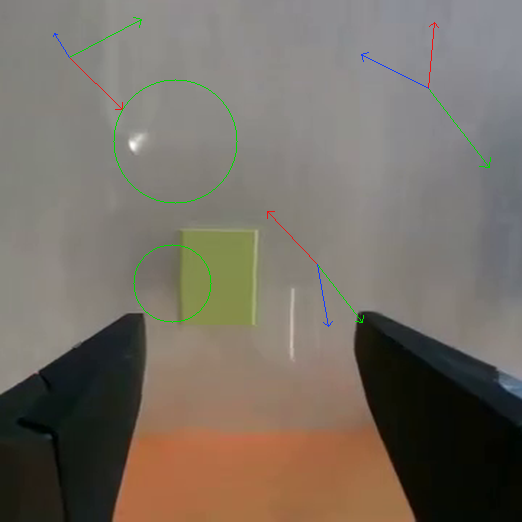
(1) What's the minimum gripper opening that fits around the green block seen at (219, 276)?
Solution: about 1.2 inches
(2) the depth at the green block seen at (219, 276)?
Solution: about 7.2 inches
